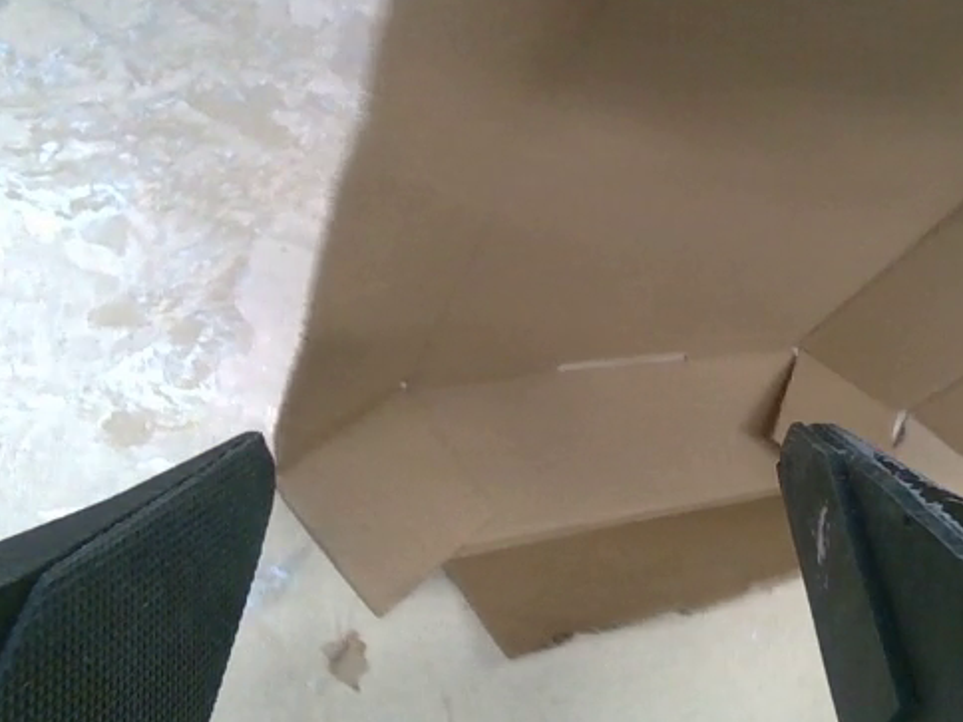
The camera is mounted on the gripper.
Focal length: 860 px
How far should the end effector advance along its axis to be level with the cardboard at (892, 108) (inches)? Roughly 5 inches.
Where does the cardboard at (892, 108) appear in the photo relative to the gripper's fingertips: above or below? Above.
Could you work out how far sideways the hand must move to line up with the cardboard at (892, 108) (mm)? 93 millimetres to the right.
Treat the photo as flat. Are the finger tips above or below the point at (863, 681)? Above.
